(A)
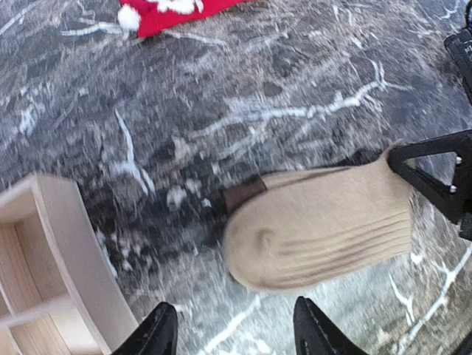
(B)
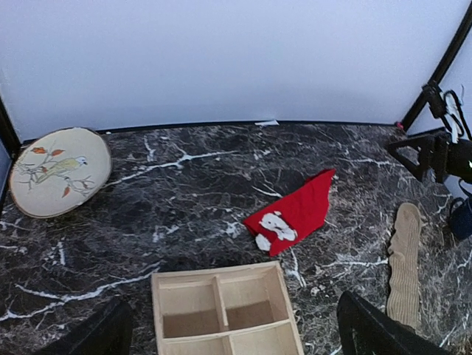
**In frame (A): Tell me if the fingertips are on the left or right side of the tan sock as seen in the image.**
Left.

